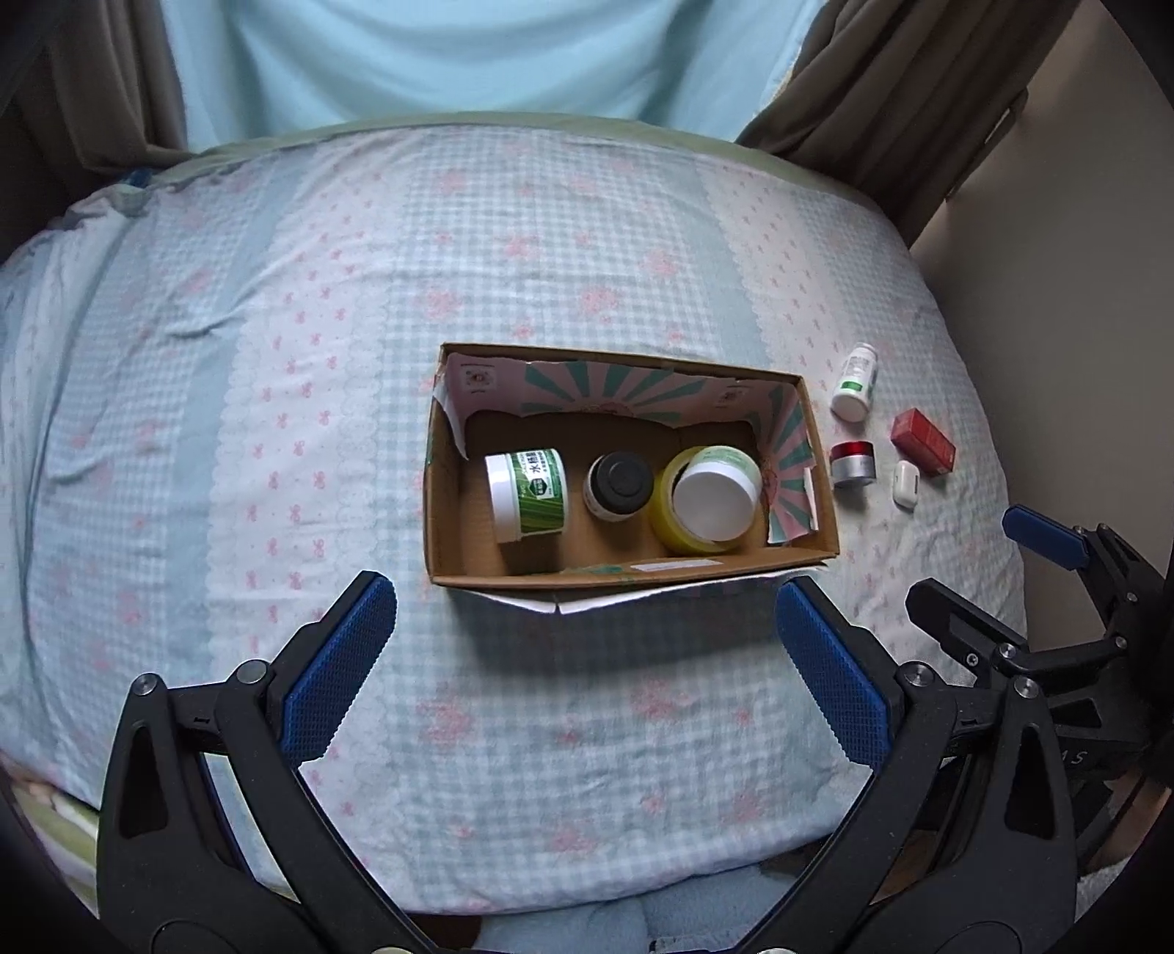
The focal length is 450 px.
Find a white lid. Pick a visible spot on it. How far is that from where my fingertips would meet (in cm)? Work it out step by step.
Where the fingertips would meet: pixel (586, 567), depth ≈ 13.1 cm
White lid: pixel (715, 498), depth ≈ 33.9 cm
Ahead = object depth - fingertip depth = 33.9 - 13.1 = 20.8 cm
Right of the fingertips ≈ 10.0 cm
Down from the fingertips ≈ 0.3 cm
Total distance = √(ahead² + right² + down²) = √(20.8² + 10.0² + 0.3²) = 23.1 cm
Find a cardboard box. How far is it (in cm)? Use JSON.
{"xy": [580, 405], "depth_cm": 39.4}
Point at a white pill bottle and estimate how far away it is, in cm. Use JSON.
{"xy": [858, 379], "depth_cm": 45.9}
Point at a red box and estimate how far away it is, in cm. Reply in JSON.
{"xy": [915, 435], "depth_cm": 45.7}
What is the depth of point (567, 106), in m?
0.744
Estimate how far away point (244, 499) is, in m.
0.322
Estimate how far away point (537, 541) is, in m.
0.369
